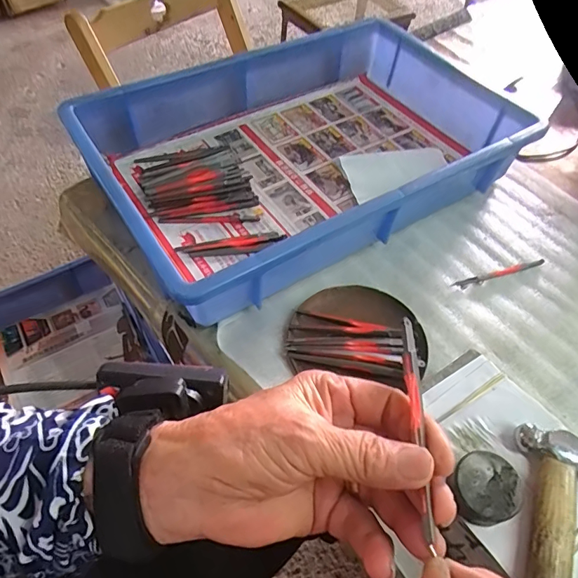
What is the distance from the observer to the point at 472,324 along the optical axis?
1.355 ft

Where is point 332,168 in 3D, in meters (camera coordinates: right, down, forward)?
(0.050, -0.140, 0.528)

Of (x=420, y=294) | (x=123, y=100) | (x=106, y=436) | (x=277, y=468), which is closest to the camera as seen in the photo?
(x=277, y=468)

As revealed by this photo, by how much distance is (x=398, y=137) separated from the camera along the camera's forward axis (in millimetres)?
573

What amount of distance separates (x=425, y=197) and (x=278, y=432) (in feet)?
1.010

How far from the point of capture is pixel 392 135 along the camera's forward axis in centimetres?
57.7

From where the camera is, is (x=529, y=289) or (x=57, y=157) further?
(x=57, y=157)

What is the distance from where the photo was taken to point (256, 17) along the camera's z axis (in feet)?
6.257

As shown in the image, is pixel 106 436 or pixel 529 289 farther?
pixel 529 289

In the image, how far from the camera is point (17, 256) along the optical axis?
1123mm

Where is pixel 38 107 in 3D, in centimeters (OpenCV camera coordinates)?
(-79.6, -57.7, 144.4)

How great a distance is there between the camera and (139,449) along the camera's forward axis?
0.199 m

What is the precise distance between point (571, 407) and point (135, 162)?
19.50 inches

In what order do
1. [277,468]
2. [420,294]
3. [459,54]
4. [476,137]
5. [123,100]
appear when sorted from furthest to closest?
1. [459,54]
2. [476,137]
3. [123,100]
4. [420,294]
5. [277,468]

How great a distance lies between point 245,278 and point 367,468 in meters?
0.189

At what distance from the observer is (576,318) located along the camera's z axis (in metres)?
0.420

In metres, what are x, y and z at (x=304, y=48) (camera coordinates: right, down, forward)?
(0.019, -0.295, 0.557)

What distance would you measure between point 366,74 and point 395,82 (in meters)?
0.052

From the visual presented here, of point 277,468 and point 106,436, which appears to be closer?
point 277,468

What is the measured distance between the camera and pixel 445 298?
42.7cm

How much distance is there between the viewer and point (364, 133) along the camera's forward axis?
1.883 feet

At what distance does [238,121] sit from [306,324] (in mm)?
310

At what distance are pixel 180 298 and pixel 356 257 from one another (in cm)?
19.7
